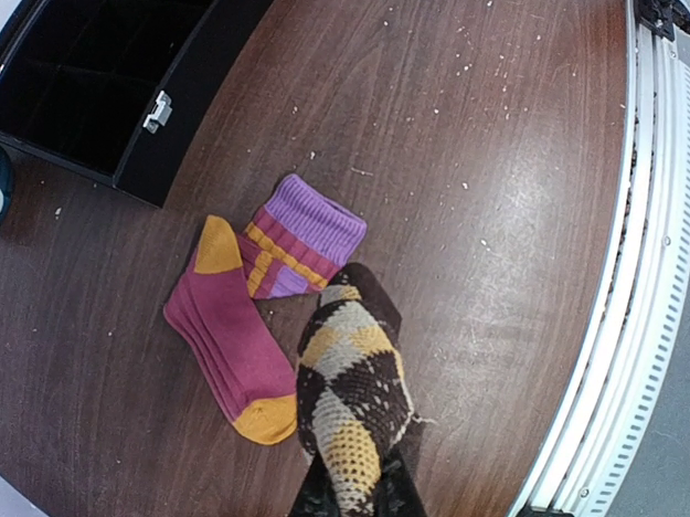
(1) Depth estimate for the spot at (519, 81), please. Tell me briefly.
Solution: 31.1 cm or so.
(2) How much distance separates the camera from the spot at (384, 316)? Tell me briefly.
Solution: Maybe 12.4 cm.
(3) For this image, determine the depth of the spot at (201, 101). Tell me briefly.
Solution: It's roughly 29.2 cm from the lens.
